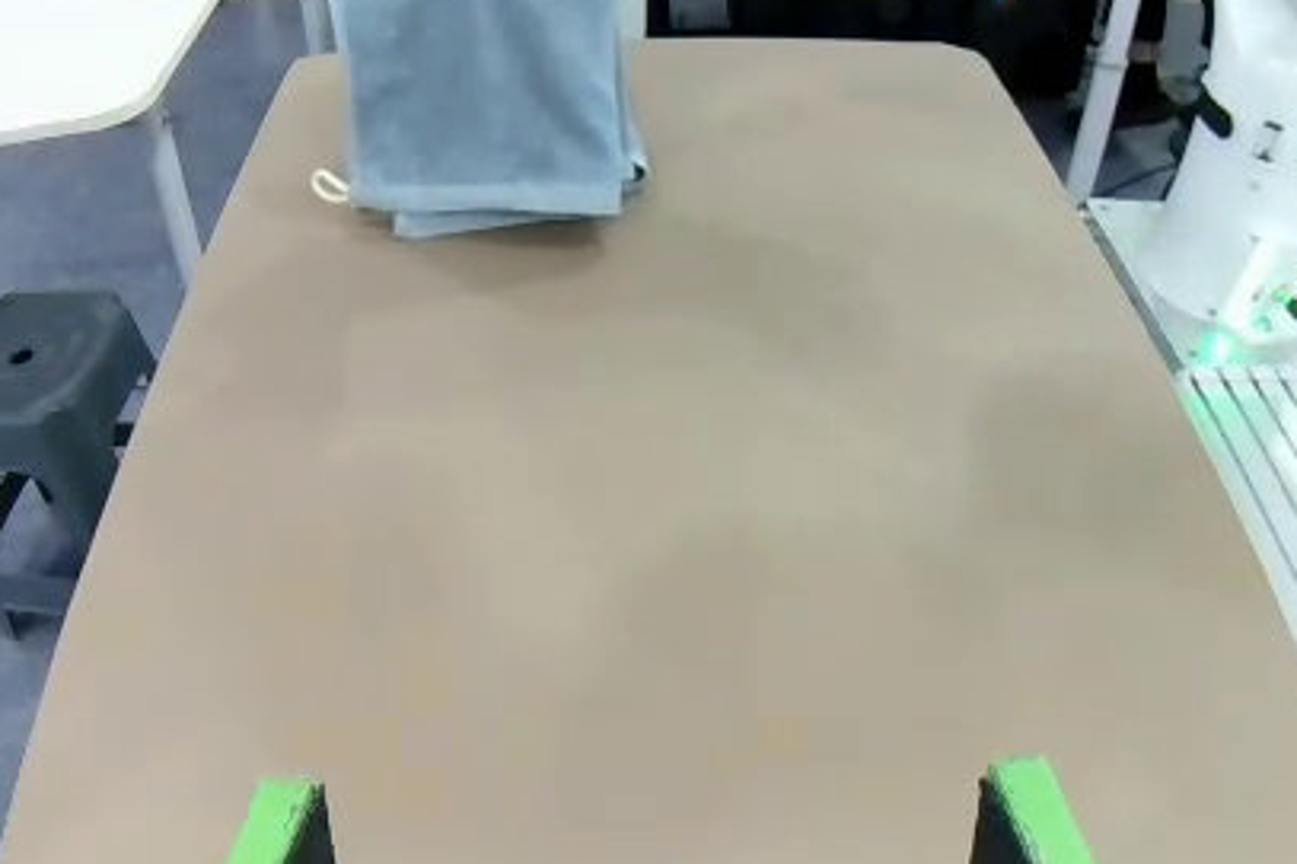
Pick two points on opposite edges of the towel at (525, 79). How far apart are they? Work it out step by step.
Actual size ≈ 17.1 cm
Endpoints: (350, 99), (623, 68)
Apparent size = √((623 − 350)² + (99 − 68)²) = 275 px
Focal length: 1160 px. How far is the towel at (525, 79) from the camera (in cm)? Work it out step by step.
Depth = focal length × actual size ÷ apparent size = 1160 × 17.1 ÷ 275 = 72.1 cm
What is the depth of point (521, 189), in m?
0.707
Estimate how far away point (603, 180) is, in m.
0.710
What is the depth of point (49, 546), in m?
1.663
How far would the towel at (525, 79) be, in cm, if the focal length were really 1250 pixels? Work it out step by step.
Depth = focal length × actual size ÷ apparent size = 1250 × 17.1 ÷ 275 = 77.7 cm
